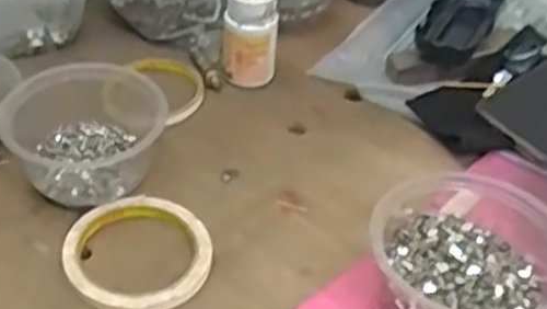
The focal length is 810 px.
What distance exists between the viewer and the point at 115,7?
2.349 ft

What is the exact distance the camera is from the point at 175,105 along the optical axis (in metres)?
0.655

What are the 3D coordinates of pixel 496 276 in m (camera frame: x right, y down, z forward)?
(0.131, 0.072, 0.491)

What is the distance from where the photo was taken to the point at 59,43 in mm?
711

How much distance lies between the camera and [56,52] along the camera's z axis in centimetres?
71.2

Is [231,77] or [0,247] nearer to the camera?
[0,247]

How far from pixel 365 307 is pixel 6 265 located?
0.768 ft

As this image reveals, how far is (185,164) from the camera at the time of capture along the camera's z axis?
0.607 metres

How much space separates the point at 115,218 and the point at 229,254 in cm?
8.4

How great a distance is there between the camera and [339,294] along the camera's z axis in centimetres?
51.8

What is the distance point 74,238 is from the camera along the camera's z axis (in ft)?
1.784

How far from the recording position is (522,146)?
0.623 meters

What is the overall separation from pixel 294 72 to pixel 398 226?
23.8cm

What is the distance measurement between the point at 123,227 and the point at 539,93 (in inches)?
13.77

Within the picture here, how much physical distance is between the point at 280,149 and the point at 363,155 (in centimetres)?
6.4

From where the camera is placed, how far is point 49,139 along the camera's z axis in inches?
23.55

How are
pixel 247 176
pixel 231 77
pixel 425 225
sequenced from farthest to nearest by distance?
pixel 231 77
pixel 247 176
pixel 425 225

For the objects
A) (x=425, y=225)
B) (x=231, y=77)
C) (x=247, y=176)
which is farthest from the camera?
(x=231, y=77)

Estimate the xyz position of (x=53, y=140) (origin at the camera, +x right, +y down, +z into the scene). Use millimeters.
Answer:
(-164, -10, 595)

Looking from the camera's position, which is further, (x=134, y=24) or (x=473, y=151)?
(x=134, y=24)

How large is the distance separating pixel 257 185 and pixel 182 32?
0.635 feet

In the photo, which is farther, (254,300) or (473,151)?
(473,151)

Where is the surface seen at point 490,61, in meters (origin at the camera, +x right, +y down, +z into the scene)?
(0.185, -0.079, 0.713)
